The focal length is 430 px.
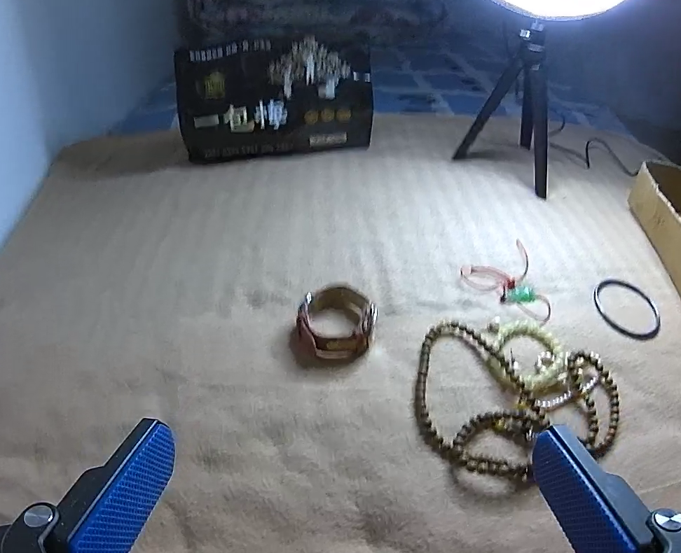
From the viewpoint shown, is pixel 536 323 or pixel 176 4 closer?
pixel 536 323

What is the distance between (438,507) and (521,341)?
5.81 inches

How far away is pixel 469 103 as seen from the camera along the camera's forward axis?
0.72 m

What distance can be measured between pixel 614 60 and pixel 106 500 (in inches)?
83.04

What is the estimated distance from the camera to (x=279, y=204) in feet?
1.46

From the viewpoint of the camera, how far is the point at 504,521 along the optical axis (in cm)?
20.8

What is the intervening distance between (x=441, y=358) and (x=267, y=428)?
0.425 feet

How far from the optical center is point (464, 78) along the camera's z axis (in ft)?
2.79

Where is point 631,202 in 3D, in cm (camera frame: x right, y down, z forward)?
(35.7, -9.7, 44.0)

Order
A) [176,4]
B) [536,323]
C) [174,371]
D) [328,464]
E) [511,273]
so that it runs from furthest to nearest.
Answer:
[176,4], [511,273], [536,323], [174,371], [328,464]

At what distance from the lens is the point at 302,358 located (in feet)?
0.99

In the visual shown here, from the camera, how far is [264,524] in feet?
0.70

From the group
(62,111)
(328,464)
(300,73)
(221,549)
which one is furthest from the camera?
(62,111)

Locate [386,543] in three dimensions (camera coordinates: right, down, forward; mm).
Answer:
(25, 147, 205)

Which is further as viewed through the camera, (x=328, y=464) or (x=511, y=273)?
(x=511, y=273)

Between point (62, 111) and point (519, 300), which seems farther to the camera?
point (62, 111)

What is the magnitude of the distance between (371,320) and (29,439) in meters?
0.28

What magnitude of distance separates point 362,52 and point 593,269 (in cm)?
36.0

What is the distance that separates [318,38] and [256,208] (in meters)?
0.22

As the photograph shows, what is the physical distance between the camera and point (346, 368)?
0.29 metres

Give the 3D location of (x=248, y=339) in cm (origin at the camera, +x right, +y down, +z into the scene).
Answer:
(-6.9, 4.7, 31.5)

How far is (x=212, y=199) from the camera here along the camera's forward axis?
17.97 inches

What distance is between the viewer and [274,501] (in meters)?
0.22
